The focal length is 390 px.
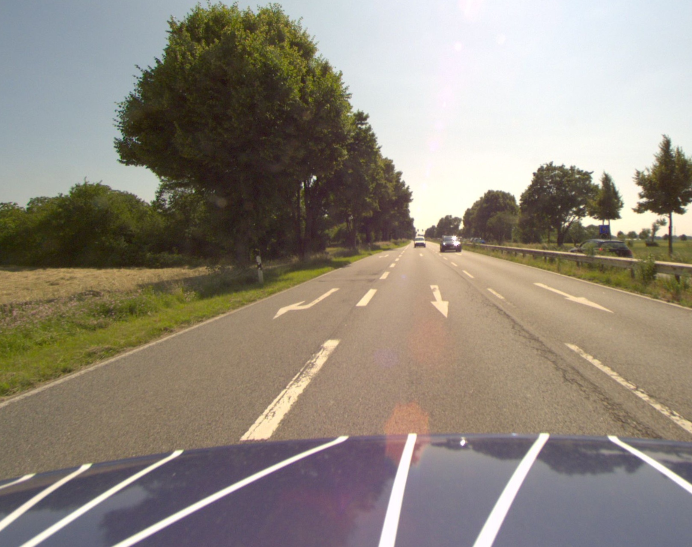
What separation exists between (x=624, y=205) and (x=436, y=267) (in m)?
33.0

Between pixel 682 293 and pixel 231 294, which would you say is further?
pixel 231 294

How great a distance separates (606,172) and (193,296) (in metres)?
44.1

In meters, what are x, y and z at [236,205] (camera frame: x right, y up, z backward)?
(-5.00, 3.30, -19.76)

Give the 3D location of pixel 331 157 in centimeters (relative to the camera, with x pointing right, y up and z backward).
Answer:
(-56, 553, -1863)

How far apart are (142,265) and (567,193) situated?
52.2 meters

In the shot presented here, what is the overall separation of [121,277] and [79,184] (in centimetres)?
1723

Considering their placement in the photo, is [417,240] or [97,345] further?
[417,240]

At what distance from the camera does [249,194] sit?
19.2 m

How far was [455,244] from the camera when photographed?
3829 cm

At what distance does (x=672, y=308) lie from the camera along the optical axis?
7.32 metres

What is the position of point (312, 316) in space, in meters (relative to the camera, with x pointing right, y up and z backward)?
(-0.64, -0.93, -9.09)

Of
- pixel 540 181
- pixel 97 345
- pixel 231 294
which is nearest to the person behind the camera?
pixel 97 345

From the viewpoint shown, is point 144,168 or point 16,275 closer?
point 144,168

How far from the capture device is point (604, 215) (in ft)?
125

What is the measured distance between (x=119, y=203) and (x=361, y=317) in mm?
43049

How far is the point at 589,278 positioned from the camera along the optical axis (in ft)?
38.2

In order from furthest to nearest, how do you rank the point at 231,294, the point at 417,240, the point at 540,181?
the point at 417,240 > the point at 540,181 > the point at 231,294

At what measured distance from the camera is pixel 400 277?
16.1 meters

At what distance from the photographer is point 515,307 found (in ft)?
28.3

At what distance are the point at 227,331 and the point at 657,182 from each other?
36301mm

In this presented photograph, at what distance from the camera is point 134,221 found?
4515 centimetres

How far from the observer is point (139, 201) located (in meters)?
49.4
